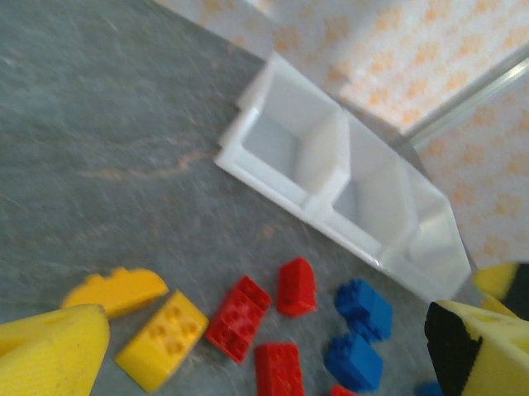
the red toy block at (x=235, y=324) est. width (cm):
3
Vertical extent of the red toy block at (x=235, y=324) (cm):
2
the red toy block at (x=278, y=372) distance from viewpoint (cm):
25
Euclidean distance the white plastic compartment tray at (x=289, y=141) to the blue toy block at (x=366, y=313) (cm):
25
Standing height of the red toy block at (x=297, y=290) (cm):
3
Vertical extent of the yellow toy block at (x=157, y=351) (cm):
2
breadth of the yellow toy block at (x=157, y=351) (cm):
3
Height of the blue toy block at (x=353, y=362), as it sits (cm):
3
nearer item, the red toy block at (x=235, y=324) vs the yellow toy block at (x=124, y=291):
yellow toy block
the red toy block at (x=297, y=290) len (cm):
5
